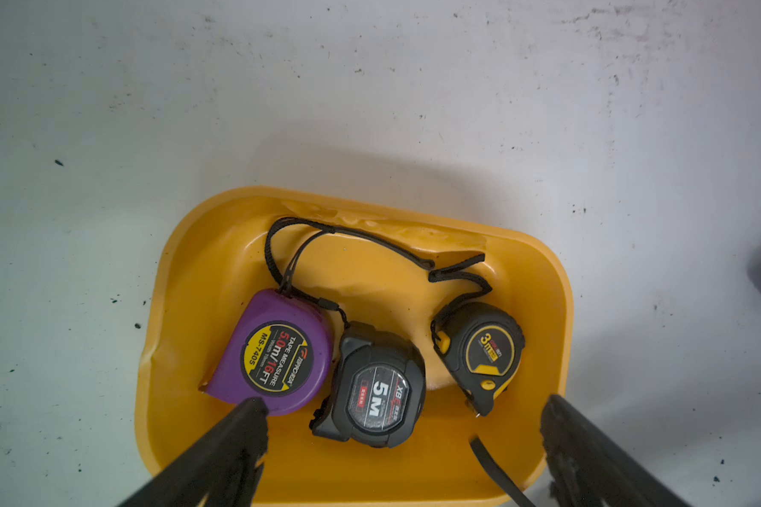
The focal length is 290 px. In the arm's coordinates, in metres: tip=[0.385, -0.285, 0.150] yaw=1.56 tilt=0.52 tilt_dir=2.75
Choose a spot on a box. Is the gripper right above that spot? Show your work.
Box: pixel (563, 313)
Where the gripper would land: (371, 324)
Error right in the image ≈ 0.123 m
Error up in the image ≈ 0.009 m
Image right, in the arm's axes = (cos(yaw), sin(yaw)) = (cos(1.56), sin(1.56)) = (0.011, 1.000)
Image up, in the arm's axes = (-sin(yaw), cos(yaw)) = (-1.000, 0.011)
Move = error right · image right + error up · image up = 0.123 · (0.011, 1.000) + 0.009 · (-1.000, 0.011) = (-0.008, 0.123) m
Target = tip + move = (0.385, -0.285) + (-0.008, 0.123) = (0.377, -0.162) m
Distance to move = √((-0.008)² + 0.123²) = 0.123 m
Lined up (within 0.02 m)? 0.123 ≥ 0.02, so no
